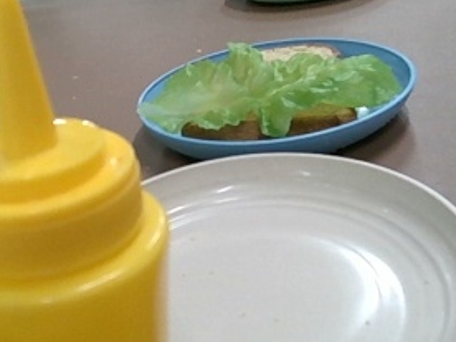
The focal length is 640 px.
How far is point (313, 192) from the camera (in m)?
0.348
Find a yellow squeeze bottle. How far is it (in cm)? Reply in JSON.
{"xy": [52, 230], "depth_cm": 9.3}
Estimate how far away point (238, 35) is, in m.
0.670
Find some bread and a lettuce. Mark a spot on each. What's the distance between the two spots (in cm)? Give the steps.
Bread: pixel (321, 118), depth ~ 41.1 cm
Lettuce: pixel (210, 93), depth ~ 44.3 cm
Offset in the image plane ~ 7.1 cm
Depth offset = 44.3 - 41.1 = 3.2 cm
Distance = sqrt(offset in the image plane**2 + depth offset**2) = sqrt(7.1**2 + 3.2**2) = 7.8 cm
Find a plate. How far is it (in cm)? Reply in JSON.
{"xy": [331, 280], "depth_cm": 29.6}
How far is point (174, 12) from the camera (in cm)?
80.5
